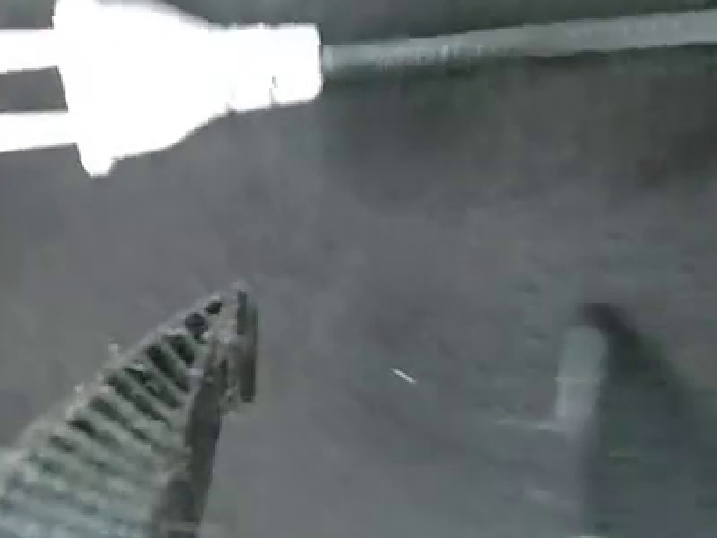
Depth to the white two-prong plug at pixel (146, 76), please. around 0.129 meters
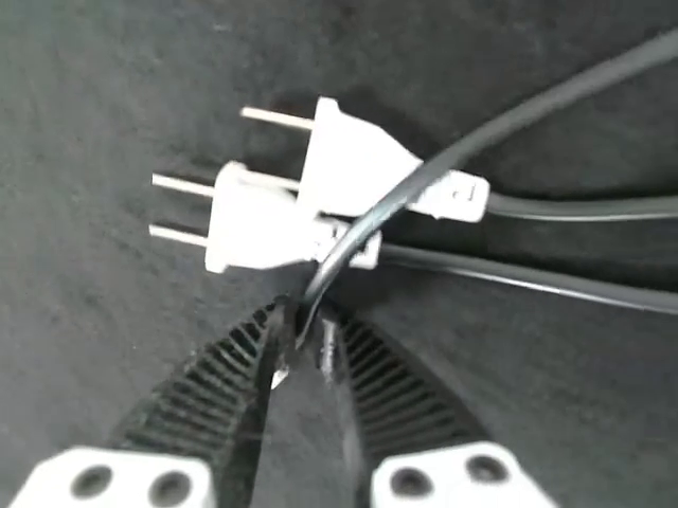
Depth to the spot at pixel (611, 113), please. around 0.093 meters
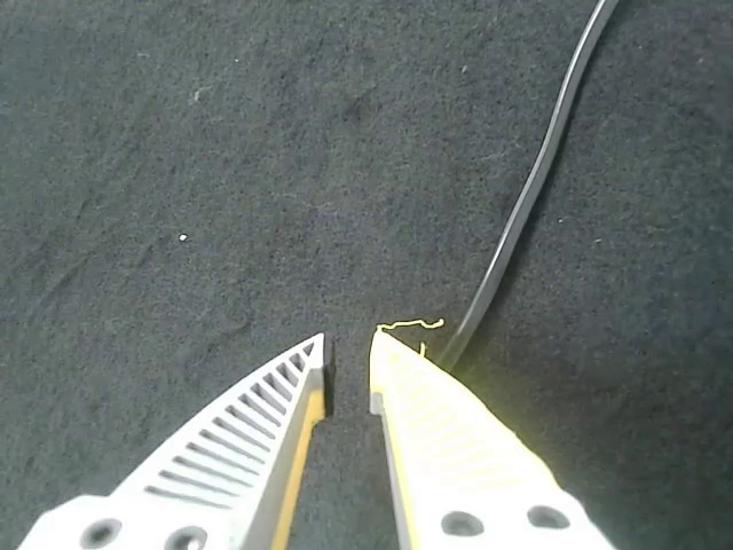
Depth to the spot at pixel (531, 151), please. around 0.148 meters
